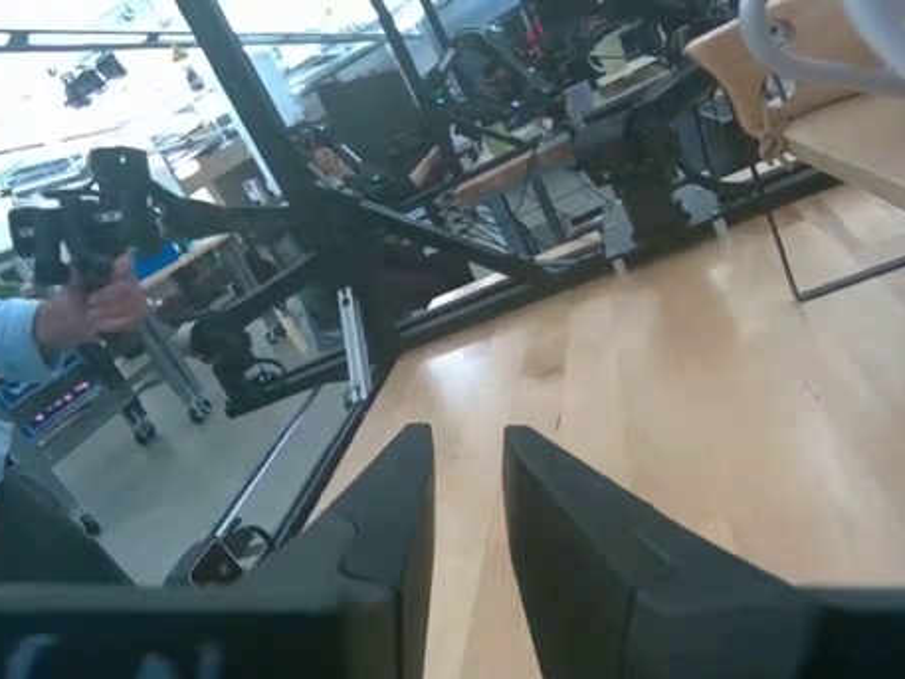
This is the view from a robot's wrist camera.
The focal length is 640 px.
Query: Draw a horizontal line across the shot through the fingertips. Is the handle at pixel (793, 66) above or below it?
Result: above
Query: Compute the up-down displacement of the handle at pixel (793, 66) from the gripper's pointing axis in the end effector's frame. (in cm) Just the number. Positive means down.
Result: -7.5
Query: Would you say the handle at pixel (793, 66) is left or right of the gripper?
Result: right
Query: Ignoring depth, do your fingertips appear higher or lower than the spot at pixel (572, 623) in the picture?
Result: higher
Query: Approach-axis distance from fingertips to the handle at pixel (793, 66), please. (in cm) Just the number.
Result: 17.9
